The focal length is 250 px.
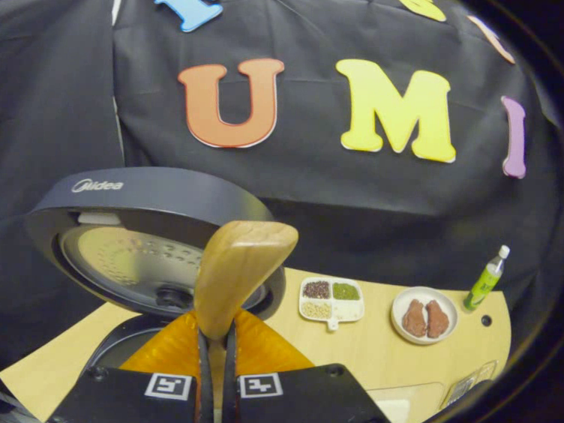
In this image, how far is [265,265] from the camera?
0.093 metres

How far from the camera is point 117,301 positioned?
220mm

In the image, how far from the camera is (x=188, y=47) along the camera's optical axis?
0.557 m

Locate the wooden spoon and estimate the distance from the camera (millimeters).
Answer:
(238, 269), 90 millimeters

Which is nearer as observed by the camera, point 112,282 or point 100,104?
point 112,282

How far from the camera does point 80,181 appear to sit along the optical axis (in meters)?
0.111

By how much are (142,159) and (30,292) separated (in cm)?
83.6

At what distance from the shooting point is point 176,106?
2.091 feet

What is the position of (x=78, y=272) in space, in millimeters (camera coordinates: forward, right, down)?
(176, -204, 75)

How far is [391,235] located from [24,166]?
4.190 ft

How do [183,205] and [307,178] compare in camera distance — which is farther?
[307,178]

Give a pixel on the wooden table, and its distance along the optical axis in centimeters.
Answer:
(384, 344), 42.0 centimeters

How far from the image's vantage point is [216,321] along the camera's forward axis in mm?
101

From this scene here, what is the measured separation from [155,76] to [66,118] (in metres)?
0.339

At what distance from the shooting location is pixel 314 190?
69.4cm

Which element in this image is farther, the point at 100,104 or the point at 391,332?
the point at 100,104

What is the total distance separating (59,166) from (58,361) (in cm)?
68.0

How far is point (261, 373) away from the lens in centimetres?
7.5

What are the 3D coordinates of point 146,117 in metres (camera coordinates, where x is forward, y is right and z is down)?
(0.652, -0.424, -0.364)
